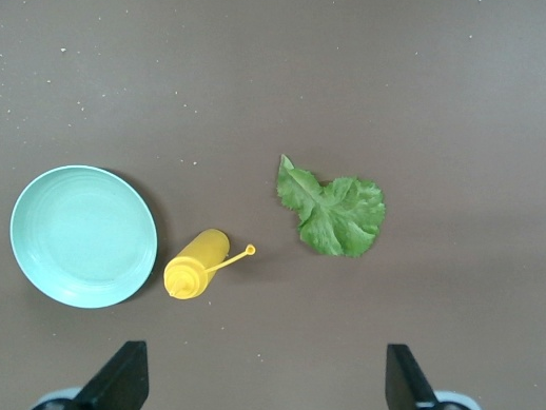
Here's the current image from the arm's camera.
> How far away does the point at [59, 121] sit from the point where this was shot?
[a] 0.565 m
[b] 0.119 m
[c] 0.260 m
[a] 0.565 m
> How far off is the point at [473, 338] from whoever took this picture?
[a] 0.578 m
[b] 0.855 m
[a] 0.578 m
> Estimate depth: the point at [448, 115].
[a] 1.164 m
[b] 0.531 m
[b] 0.531 m
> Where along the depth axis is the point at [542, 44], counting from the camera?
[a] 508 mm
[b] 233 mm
[a] 508 mm
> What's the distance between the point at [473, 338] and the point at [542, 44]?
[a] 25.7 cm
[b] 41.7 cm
[b] 41.7 cm
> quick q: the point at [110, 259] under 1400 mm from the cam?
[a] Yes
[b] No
[a] Yes
